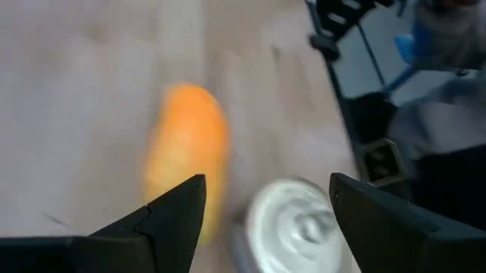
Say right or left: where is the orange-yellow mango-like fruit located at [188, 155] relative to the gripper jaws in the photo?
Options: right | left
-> left
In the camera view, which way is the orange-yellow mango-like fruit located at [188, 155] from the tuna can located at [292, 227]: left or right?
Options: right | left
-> left
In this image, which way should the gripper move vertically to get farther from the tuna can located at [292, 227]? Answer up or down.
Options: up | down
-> up
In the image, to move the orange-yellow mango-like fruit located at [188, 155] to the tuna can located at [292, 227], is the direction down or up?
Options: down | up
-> down
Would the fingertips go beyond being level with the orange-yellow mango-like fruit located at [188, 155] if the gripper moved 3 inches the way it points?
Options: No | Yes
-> Yes
